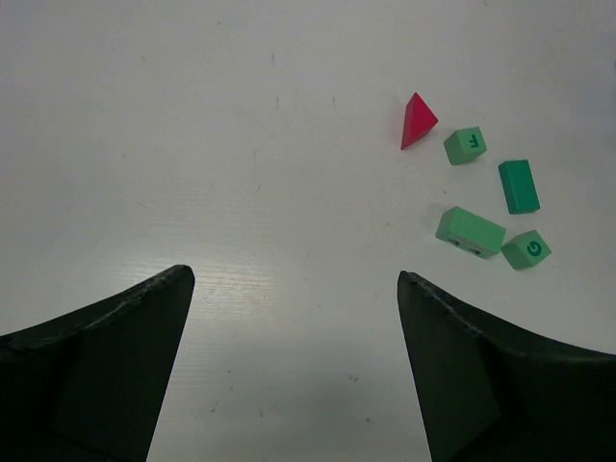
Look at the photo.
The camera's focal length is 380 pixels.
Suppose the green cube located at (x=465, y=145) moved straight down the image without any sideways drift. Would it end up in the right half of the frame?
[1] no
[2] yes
2
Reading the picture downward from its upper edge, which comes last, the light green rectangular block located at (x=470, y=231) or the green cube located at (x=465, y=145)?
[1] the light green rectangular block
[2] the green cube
1
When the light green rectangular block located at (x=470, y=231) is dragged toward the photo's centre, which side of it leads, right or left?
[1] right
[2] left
2
